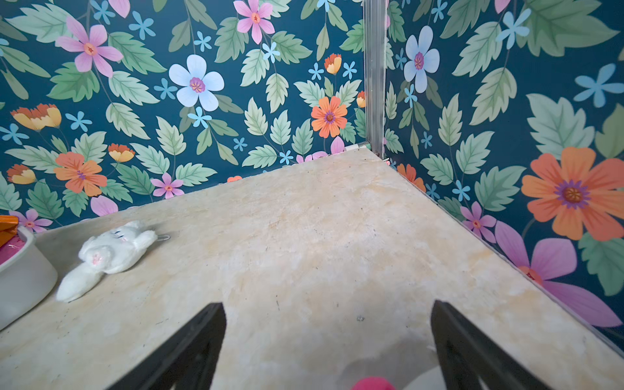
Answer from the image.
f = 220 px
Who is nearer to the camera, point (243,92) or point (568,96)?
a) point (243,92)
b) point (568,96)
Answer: b
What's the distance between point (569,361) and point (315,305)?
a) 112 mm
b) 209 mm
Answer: b
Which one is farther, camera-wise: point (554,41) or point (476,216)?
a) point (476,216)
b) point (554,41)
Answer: a
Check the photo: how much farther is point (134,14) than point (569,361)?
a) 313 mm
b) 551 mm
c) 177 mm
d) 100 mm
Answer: c
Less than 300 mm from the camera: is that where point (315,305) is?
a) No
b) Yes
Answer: b
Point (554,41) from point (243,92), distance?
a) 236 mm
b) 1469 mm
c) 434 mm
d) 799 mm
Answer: c
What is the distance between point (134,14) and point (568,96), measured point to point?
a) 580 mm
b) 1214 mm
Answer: a
